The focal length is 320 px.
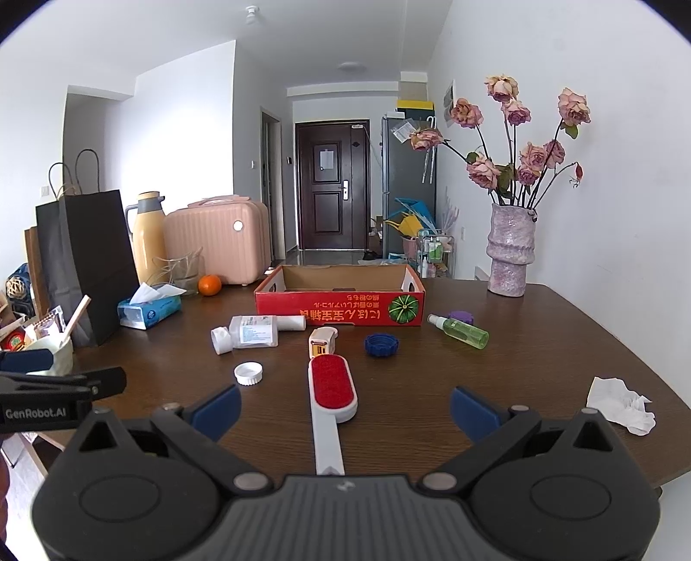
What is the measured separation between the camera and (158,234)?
860mm

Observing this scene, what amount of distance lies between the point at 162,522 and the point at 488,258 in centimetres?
175.9

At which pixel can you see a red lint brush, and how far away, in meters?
(331, 389), 0.388 meters

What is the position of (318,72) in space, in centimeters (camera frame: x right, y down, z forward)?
(-39.6, -327.9, 349.1)

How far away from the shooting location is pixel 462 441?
1.085ft

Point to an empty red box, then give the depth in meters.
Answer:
[341,308], 0.614 meters

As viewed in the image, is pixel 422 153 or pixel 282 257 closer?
pixel 422 153

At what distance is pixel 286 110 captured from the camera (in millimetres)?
4173

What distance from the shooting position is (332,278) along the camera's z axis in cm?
82.6

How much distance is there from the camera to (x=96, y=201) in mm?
542

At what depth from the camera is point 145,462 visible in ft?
0.175

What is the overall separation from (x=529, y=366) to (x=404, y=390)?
0.740 ft

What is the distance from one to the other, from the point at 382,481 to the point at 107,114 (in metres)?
4.601

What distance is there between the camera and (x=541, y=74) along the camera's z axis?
2.363 feet

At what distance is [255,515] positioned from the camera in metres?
0.045

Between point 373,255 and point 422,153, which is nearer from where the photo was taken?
point 422,153

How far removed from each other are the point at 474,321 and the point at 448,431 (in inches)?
13.91

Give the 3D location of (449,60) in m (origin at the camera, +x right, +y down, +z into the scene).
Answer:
(0.827, -2.028, 1.898)

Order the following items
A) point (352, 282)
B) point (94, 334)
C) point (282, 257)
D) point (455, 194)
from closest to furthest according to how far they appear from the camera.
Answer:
point (94, 334) → point (352, 282) → point (455, 194) → point (282, 257)
